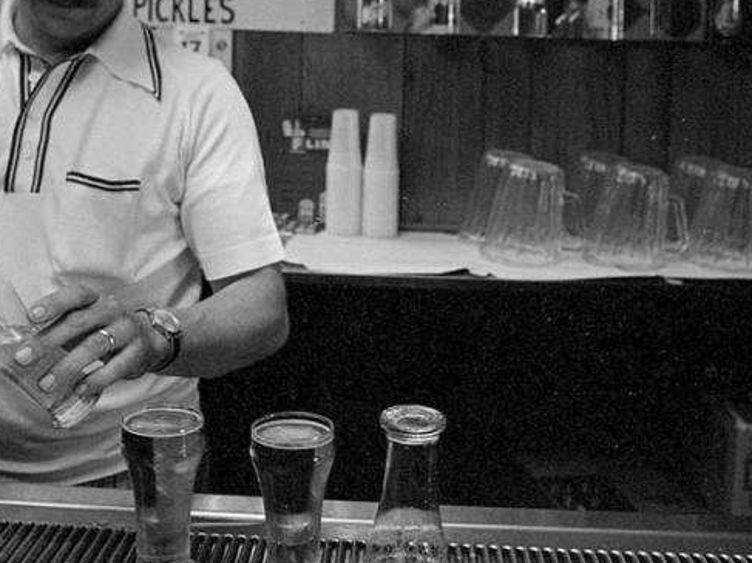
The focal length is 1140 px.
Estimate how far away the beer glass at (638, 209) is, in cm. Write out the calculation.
Endpoints: (633, 163), (633, 271)
Physical span ≈ 27.4 cm
Span in pixels = 271 - 163 = 108 px
Distance = focal length × physical span / span in pixels = 1140 × 27.4 / 108 = 289.2 cm
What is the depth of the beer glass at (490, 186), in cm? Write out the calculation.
Endpoints: (509, 149), (460, 235)
Physical span ≈ 26.6 cm
Span in pixels = √((509 - 460)² + (235 - 149)²) = 99 px
Distance = focal length × physical span / span in pixels = 1140 × 26.6 / 99 = 306.3 cm
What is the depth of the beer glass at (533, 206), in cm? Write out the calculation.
Endpoints: (527, 157), (527, 267)
Physical span ≈ 27.7 cm
Span in pixels = 267 - 157 = 110 px
Distance = focal length × physical span / span in pixels = 1140 × 27.7 / 110 = 287.1 cm
